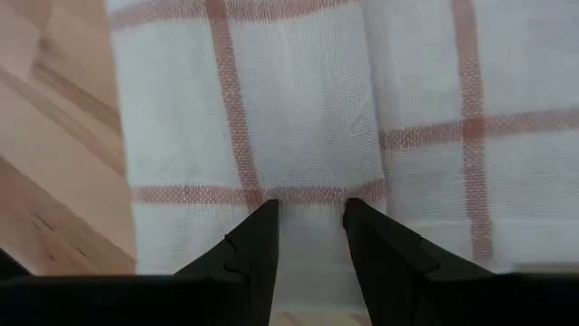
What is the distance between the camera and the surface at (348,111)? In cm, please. ~10.9 cm
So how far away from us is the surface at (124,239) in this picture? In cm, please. ~14.7 cm
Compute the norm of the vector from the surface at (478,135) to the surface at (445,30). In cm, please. ~3.8 cm
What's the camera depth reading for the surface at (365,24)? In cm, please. ~10.4 cm
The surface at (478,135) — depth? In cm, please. ~10.4 cm
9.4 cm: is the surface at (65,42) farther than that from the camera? yes
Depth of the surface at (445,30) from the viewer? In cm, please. ~10.1 cm
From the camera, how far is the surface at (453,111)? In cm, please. ~10.4 cm
